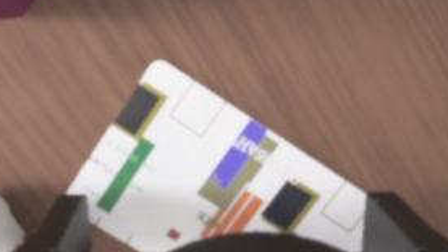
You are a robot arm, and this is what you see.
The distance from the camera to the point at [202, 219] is 5.4 inches.
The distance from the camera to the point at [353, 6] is 4.9 inches.
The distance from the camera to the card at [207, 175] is 5.3 inches.
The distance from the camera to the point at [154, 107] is 5.0 inches.
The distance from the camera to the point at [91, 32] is 4.7 inches.
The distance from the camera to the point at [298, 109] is 5.2 inches.
